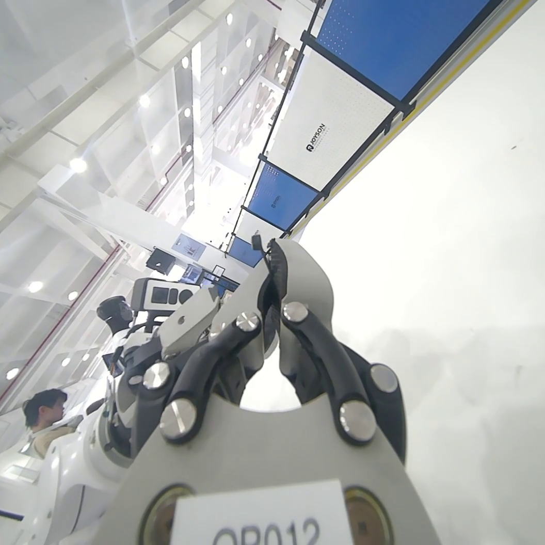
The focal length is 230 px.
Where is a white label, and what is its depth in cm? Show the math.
Pixel: (307, 513)
Opposite edges: (175, 512), (346, 512)
Span in pixels = 346 - 175 = 171 px
Real span ~ 3.4 cm
Distance from the camera = focal length * real span / span in pixels = 230 * 3.4 / 171 = 4.6 cm
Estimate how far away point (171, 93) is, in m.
4.207
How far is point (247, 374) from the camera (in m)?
0.090
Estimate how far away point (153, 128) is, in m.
4.228
